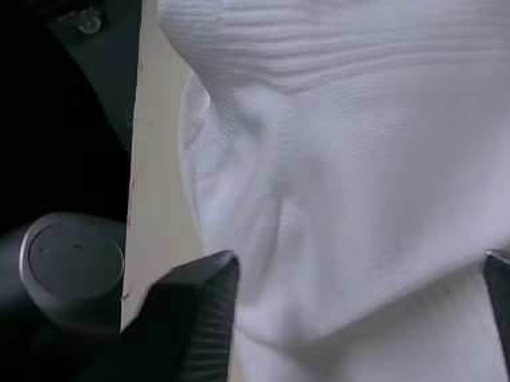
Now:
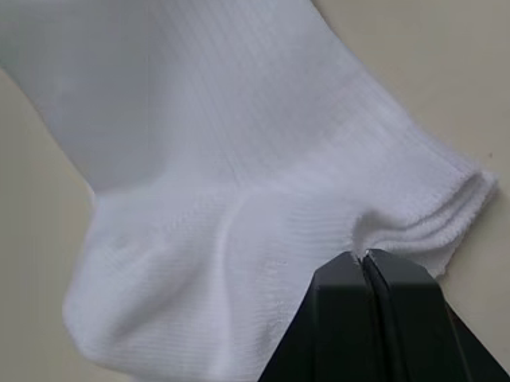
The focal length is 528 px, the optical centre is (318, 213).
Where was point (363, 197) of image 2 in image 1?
moved
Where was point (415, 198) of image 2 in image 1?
moved
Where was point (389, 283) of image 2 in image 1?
on the gripper
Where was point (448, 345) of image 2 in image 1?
on the gripper
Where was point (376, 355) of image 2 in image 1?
on the gripper
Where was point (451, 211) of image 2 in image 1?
moved
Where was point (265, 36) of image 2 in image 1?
out of view
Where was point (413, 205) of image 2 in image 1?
moved
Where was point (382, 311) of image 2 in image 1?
on the gripper
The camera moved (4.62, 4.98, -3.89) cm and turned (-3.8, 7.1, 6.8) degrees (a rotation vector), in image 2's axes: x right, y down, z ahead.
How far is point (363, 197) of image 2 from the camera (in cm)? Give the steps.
In image 1: it moved, so can't triangulate
Estimated depth ≈ 11.5 cm
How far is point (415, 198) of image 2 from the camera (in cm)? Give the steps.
In image 1: it moved, so can't triangulate
Estimated depth ≈ 11.1 cm
